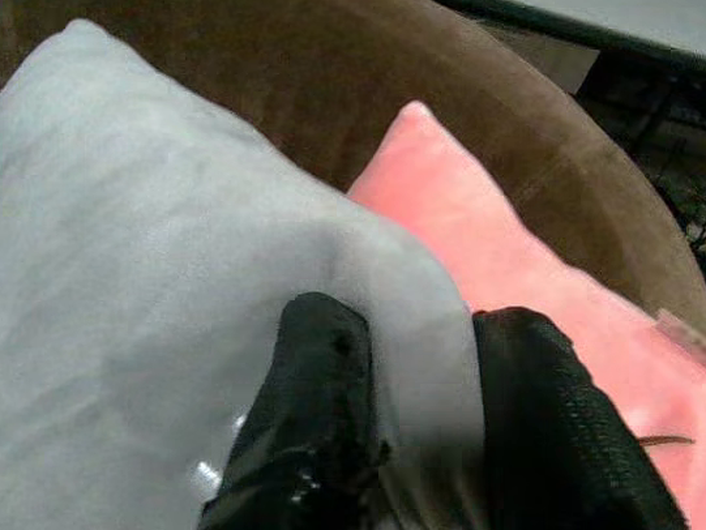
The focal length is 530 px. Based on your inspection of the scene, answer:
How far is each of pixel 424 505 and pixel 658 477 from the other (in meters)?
0.032

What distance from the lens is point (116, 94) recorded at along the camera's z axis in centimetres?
17.9

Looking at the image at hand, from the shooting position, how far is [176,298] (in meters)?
0.103

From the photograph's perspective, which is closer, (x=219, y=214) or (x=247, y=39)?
(x=219, y=214)

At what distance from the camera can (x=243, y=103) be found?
0.462 metres

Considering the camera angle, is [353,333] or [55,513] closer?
[353,333]

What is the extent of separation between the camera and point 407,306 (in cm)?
8.2

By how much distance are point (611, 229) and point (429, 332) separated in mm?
328

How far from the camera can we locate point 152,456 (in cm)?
10.2

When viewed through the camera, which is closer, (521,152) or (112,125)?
(112,125)

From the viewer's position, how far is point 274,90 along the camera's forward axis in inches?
18.01

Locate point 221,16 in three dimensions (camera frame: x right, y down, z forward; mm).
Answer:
(-111, -211, 457)

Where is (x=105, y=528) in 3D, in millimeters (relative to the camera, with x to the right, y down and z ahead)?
(-47, 50, 102)

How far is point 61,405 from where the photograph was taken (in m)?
0.111

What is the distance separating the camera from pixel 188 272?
0.104 m

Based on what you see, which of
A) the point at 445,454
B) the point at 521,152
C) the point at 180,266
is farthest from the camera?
the point at 521,152

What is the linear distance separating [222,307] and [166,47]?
42.7 cm

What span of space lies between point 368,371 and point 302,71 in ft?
1.399

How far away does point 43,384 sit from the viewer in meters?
0.116

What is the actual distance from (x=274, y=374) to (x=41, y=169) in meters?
0.133

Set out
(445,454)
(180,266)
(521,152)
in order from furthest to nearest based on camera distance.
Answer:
(521,152), (180,266), (445,454)

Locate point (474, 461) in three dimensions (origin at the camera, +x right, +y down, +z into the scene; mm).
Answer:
(17, 28, 73)
